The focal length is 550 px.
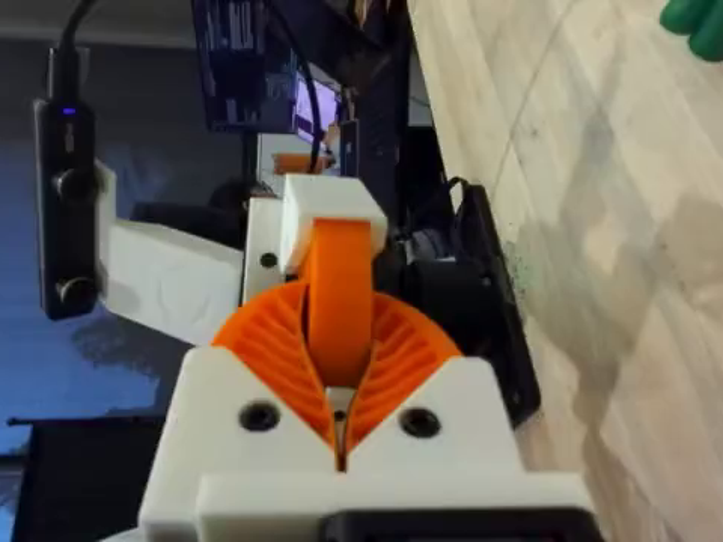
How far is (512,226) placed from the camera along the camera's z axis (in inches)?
17.10

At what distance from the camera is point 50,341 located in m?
1.96

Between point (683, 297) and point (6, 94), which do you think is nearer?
point (683, 297)

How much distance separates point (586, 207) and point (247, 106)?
78.28 inches

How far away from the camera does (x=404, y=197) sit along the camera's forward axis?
80.5 cm

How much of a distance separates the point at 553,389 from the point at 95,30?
8.862ft

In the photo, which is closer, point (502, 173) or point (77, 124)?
point (77, 124)

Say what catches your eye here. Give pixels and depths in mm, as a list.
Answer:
- dark green vegetable (705, 23): 229 mm

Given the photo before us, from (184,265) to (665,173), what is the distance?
24.7 cm

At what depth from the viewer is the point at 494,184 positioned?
46.8cm

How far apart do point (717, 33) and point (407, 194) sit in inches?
22.92

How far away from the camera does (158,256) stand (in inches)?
11.85

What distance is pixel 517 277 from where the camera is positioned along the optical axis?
0.43 m

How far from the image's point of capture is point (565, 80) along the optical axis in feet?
1.19

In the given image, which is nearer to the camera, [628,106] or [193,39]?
[628,106]

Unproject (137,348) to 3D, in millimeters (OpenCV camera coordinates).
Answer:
(-839, 291, 2022)

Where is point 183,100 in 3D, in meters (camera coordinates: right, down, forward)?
(-0.805, -0.772, 2.429)

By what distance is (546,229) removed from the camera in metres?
0.38
